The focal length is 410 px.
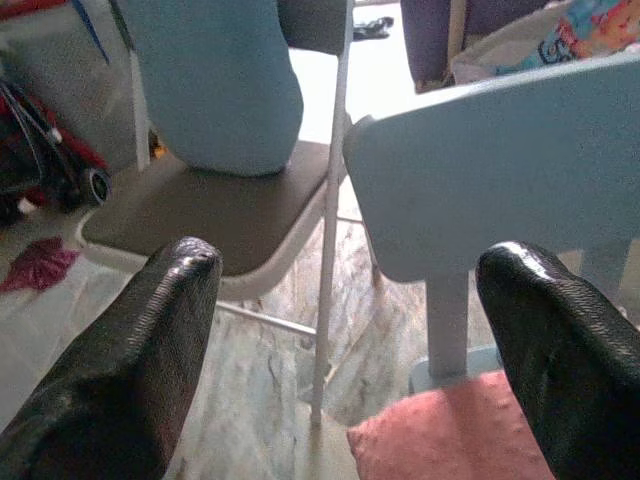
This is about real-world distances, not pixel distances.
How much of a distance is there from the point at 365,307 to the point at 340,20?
60.1 centimetres

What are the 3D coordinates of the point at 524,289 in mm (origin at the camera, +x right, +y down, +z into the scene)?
(40, 9, 81)

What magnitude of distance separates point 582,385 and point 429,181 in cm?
29.7

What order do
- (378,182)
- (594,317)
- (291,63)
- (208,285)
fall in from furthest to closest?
(291,63) → (378,182) → (208,285) → (594,317)

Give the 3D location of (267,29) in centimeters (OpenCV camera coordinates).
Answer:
(-7.6, -29.1, 55.3)

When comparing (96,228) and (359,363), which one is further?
(359,363)

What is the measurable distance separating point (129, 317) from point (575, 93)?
361 millimetres

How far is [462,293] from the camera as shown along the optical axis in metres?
0.438

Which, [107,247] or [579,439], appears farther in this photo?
[107,247]

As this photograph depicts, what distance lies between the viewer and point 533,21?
3.964 ft

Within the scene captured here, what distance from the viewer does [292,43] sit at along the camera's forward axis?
58.7 cm

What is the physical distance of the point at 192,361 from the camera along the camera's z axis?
83 millimetres

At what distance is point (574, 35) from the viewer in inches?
46.58

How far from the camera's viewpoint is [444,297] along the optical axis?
43.9 cm

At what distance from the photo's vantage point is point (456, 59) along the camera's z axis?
48.83 inches

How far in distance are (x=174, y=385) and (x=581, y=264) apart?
479 millimetres

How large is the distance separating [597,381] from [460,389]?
0.416 meters

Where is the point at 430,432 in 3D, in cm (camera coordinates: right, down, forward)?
(10.8, 19.0, 40.7)

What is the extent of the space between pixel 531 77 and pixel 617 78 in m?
0.067

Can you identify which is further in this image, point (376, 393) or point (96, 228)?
point (376, 393)

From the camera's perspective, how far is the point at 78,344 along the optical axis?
0.062 metres

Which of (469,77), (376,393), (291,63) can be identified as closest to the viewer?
(291,63)

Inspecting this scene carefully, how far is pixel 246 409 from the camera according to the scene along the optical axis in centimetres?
82.7
